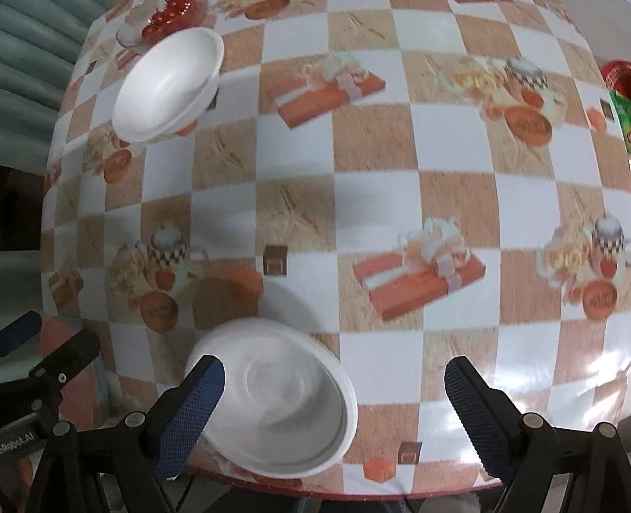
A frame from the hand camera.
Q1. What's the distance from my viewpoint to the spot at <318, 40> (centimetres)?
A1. 22cm

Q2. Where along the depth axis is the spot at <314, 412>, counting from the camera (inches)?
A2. 8in

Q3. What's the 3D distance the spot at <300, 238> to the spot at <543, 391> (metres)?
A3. 0.25m

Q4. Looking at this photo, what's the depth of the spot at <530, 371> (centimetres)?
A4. 18cm

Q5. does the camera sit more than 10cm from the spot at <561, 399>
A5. yep

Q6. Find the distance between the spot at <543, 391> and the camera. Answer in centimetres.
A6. 18cm

